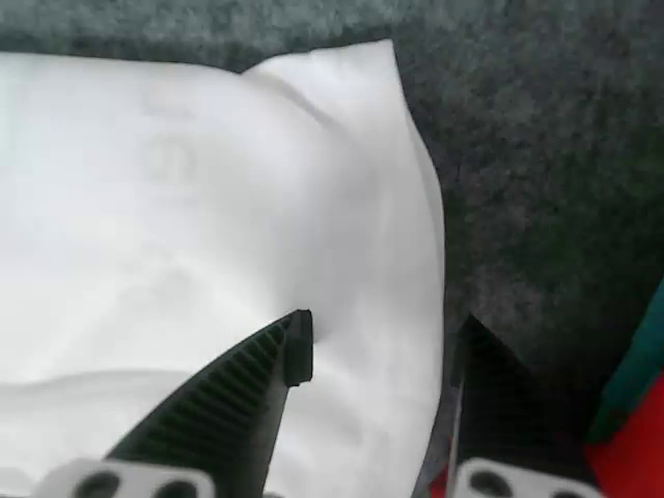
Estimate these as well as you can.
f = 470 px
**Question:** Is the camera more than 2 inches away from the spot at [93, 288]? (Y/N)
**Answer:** Y

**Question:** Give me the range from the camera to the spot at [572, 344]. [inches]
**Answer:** ~5.9 inches

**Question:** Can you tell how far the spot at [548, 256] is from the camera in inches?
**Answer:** ~5.5 inches

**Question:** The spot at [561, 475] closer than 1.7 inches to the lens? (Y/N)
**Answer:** N

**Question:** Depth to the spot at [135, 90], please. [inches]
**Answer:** ~4.9 inches

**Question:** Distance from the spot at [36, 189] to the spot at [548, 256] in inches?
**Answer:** ~5.9 inches

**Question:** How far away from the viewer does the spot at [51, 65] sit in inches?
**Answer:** ~4.8 inches

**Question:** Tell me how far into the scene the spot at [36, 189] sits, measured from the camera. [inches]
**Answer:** ~5.2 inches

